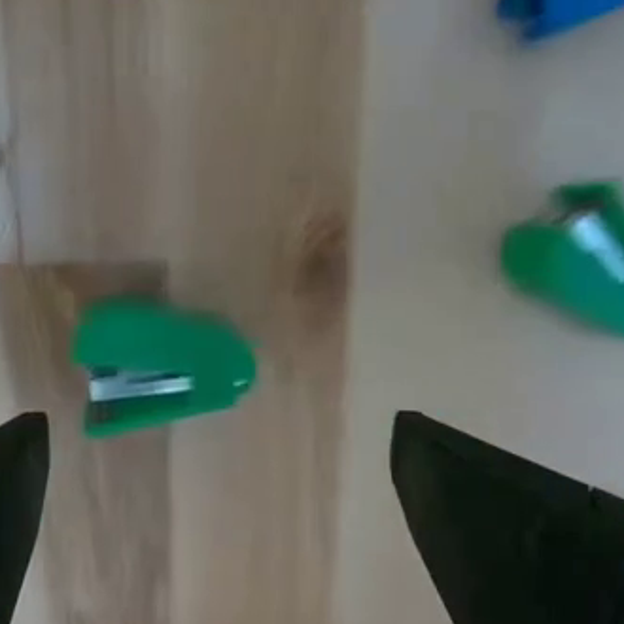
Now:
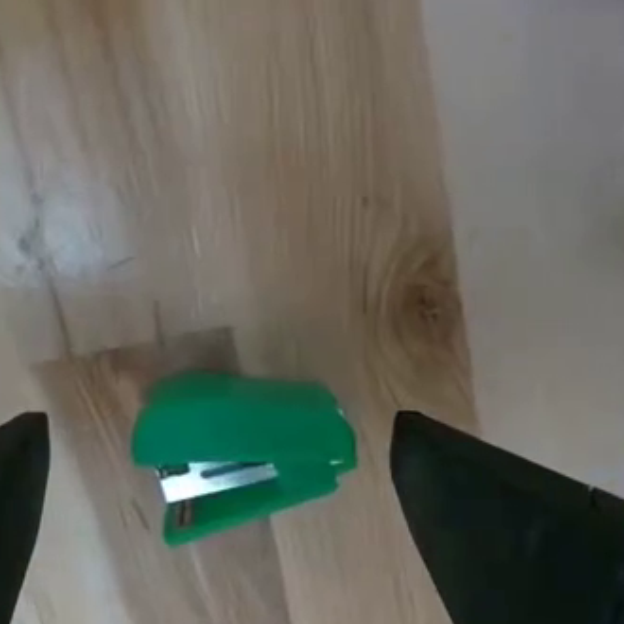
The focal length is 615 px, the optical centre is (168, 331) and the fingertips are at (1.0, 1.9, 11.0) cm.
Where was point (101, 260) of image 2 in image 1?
[64, 183]
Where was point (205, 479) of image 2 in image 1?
[128, 384]
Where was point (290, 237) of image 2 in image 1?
[229, 194]
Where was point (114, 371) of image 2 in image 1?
[57, 283]
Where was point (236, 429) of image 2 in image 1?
[163, 344]
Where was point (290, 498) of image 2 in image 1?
[193, 409]
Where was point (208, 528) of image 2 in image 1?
[119, 428]
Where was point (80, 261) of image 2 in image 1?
[44, 181]
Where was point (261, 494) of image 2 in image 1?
[170, 403]
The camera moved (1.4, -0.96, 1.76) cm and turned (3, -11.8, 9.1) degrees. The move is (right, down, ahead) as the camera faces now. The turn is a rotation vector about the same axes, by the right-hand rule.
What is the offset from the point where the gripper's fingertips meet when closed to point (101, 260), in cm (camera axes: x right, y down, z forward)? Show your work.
In image 1: (64, 183)
Lens distortion: small
With the camera's turn undone = (64, 183) rotated by (-3, 11.8, -9.1) degrees = (173, 227)
Shift in x = 173 - 101 = 72 px
Pixels from centre = 173 - 168 = 5 px
Depth = (focal length · move right - pixels from centre · move ahead) / shift = (615 · 1.4 - 5 · 1.76) / 72 = (861 - 8.8) / 72 = 852.2 / 72 = 11.8 cm
Right of the camera = (x - centre x) · depth / focal length = (101 - 168) · 11.8 / 615 = -1.3 cm
Down from the camera = (y - centre y) · depth / focal length = (260 - 331) · 11.8 / 615 = -1.4 cm
Offset = (right, down, depth) - fingertips = (-1.3, -1.4, 11.8) - (1.0, 1.9, 11.0) = (-2.3, -3.3, 0.8) cm
Would the fingertips close on that exact spot? no
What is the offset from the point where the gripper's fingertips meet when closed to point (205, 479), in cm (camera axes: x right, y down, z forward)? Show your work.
In image 1: (128, 384)
Lens distortion: small
With the camera's turn undone = (128, 384) rotated by (-3, 11.8, -9.1) degrees = (267, 413)
Shift in y = 413 - 479 = -66 px
Pixels from centre = 413 - 331 = 82 px
Depth = (focal length · move down - pixels from centre · move ahead) / shift = (615 · (-0.96) - 82 · 1.76) / (-66) = (-590.4 - 144.32) / (-66) = -734.72 / (-66) = 11.1 cm
Right of the camera = (x - centre x) · depth / focal length = (205 - 168) · 11.1 / 615 = 0.7 cm
Down from the camera = (y - centre y) · depth / focal length = (479 - 331) · 11.1 / 615 = 2.7 cm
Offset = (right, down, depth) - fingertips = (0.7, 2.7, 11.1) - (1.0, 1.9, 11.0) = (-0.3, 0.8, 0.1) cm
Would the fingertips close on that exact spot? yes
